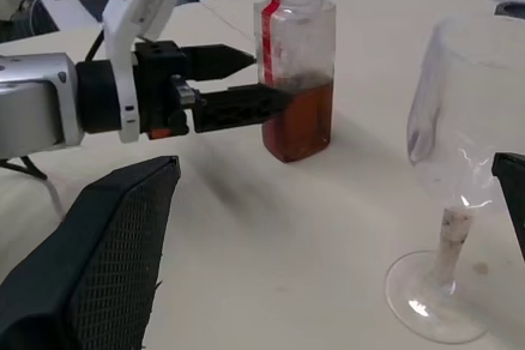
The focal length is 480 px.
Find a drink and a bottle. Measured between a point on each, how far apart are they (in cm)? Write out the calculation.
Drink: at (297, 134), depth ~ 38.6 cm
Bottle: at (297, 20), depth ~ 32.7 cm
Gap across the image ~ 7.9 cm
Depth gap = 38.6 - 32.7 = 5.9 cm
Distance = sqrt(gap across the image**2 + depth gap**2) = sqrt(7.9**2 + 5.9**2) = 9.9 cm
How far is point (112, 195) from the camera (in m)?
0.076
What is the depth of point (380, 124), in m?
0.443
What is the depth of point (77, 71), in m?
0.300
